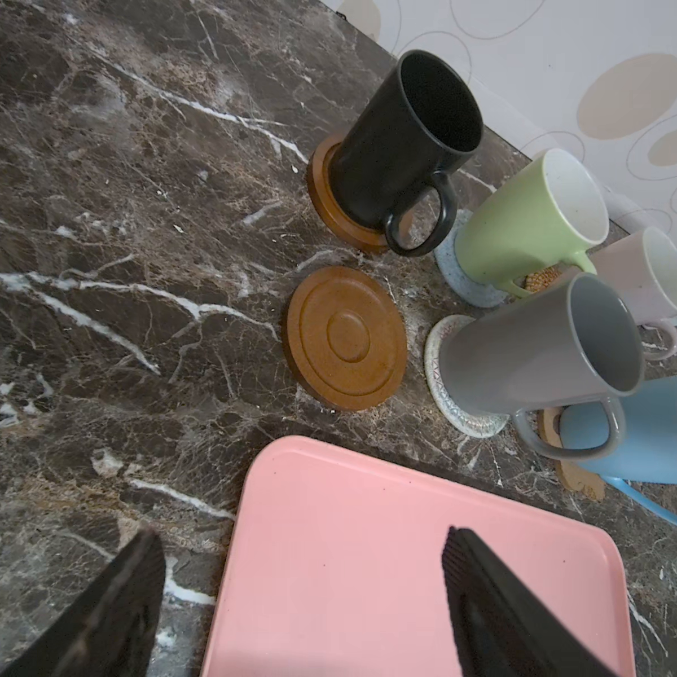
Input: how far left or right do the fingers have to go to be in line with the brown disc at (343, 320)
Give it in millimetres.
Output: Estimate: 33 mm right.
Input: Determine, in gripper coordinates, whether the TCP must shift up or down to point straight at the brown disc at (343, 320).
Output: It's down.
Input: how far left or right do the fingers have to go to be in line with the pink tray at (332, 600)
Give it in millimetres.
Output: Estimate: 19 mm right.
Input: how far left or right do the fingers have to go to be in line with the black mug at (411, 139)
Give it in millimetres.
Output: Estimate: 74 mm right.
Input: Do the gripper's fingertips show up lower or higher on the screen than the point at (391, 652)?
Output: The gripper's fingertips are higher in the picture.
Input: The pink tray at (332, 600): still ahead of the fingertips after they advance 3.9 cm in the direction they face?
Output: yes
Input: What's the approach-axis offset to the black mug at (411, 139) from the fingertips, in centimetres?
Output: 22.4 cm along the approach axis.
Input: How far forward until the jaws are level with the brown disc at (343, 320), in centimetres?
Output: That'd be 21.2 cm.
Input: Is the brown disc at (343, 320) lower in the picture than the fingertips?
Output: No.
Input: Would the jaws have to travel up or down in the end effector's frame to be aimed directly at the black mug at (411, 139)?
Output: Move up.
